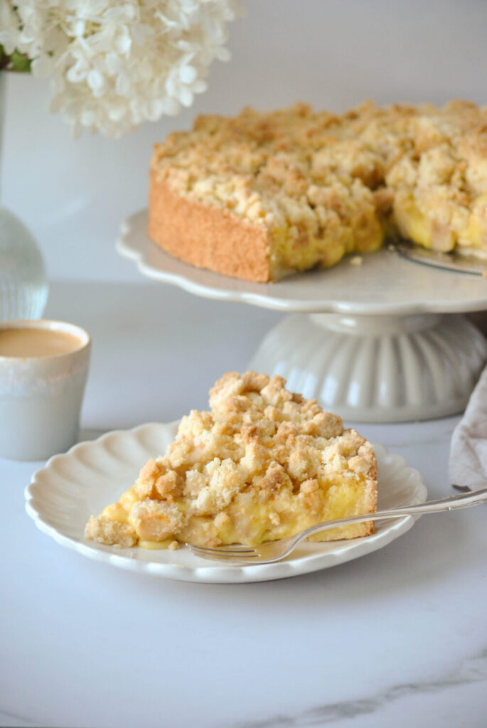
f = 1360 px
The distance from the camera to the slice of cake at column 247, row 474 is 0.61 m.
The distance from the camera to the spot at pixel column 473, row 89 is 0.99 m.
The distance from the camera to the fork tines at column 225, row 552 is 0.60 m.
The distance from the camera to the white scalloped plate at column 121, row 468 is 0.68 m.
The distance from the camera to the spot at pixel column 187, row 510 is 0.61 m.
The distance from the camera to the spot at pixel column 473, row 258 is 0.82 m.
